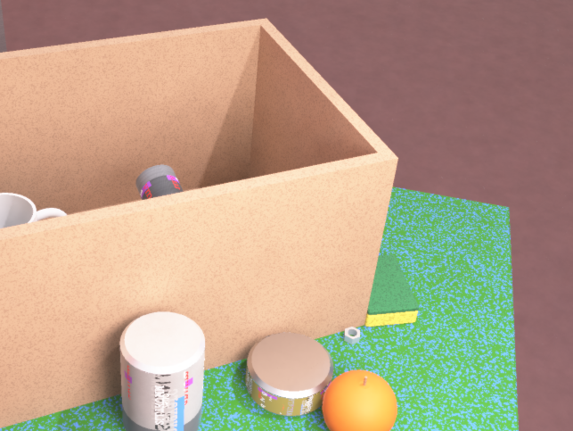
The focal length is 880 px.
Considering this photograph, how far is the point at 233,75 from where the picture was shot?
40.92 inches

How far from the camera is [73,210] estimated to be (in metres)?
1.056

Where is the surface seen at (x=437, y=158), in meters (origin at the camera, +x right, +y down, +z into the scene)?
(0.449, -0.169, 2.617)

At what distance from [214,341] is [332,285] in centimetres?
13.2

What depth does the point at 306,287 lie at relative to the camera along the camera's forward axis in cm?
87.8

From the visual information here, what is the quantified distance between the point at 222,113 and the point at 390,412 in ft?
1.430

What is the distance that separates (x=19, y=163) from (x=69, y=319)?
0.288 m

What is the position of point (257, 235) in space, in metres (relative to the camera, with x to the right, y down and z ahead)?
(-0.027, 0.018, 0.802)

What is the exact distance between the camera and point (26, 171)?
99.4 centimetres

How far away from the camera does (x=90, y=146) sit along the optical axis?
3.319 ft

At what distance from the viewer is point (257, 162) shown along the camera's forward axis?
3.639 feet

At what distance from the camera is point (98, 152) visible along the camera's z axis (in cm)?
102.1

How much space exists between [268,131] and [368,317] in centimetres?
26.0

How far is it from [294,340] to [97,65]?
14.38 inches

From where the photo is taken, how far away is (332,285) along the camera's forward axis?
893 millimetres

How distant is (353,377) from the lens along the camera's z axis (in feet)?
2.672

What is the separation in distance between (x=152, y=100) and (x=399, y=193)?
1.149ft

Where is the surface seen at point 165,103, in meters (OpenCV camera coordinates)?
(-0.141, -0.130, 1.021)
